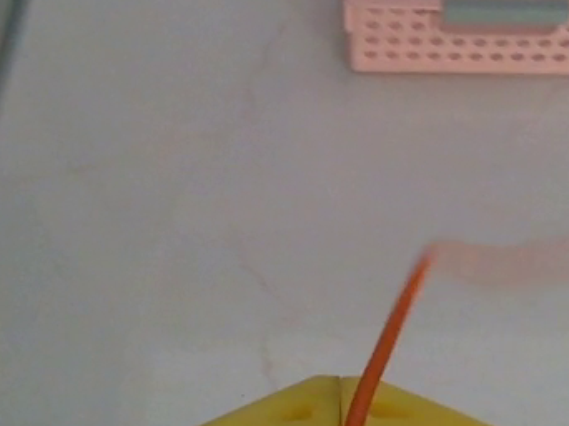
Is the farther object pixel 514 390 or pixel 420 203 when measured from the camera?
pixel 420 203

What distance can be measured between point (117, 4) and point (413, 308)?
0.33 metres

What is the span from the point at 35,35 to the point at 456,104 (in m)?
0.33

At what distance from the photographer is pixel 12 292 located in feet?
1.36

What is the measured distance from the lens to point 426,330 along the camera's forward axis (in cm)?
38.2

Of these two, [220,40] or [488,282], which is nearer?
[488,282]

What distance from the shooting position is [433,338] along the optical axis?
37.9 centimetres

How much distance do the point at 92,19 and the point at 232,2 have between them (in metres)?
0.11

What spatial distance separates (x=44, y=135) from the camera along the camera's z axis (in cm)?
46.7

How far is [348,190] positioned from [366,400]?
34.9cm

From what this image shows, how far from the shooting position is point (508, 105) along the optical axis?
0.45m

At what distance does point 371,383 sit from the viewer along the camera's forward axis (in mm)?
88

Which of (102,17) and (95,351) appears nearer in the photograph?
(95,351)

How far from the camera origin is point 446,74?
465mm

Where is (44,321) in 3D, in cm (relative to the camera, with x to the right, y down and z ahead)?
(-14.2, 6.4, 40.5)

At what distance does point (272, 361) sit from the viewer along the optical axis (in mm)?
382

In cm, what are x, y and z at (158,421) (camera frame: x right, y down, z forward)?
(-6.8, 11.4, 37.3)
